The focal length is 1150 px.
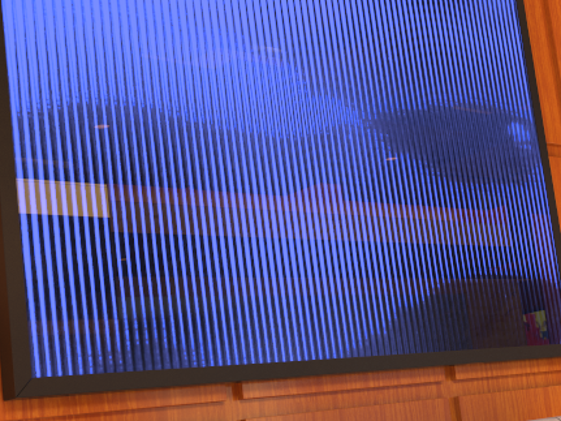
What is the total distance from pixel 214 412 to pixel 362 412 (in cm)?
48

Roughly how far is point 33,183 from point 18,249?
16 cm

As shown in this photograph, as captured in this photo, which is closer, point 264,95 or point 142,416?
point 142,416

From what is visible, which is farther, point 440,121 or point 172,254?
point 440,121

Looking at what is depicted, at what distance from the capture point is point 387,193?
11.0 feet

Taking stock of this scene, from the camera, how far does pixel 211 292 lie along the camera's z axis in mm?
2859

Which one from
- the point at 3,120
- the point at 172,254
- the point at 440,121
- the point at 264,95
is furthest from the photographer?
the point at 440,121

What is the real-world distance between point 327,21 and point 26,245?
47.1 inches

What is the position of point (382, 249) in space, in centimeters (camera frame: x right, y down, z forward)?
(29, 11, 327)

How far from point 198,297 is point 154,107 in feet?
1.57

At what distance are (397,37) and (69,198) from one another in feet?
4.24

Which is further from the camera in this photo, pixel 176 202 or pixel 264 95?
pixel 264 95

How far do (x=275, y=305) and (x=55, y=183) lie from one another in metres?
0.65

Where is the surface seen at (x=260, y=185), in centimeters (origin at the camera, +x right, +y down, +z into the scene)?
(-5, -6, 304)

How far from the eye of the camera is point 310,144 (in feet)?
10.5

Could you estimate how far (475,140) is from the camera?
3657mm

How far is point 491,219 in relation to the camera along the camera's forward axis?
3.61 meters

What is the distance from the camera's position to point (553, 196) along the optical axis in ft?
12.6

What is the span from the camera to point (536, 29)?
4116 millimetres

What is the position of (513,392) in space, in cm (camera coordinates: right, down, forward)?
(73, 58, 357)

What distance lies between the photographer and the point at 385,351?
3186 millimetres

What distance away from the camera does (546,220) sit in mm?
3799

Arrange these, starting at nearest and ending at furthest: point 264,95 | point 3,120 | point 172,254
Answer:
1. point 3,120
2. point 172,254
3. point 264,95
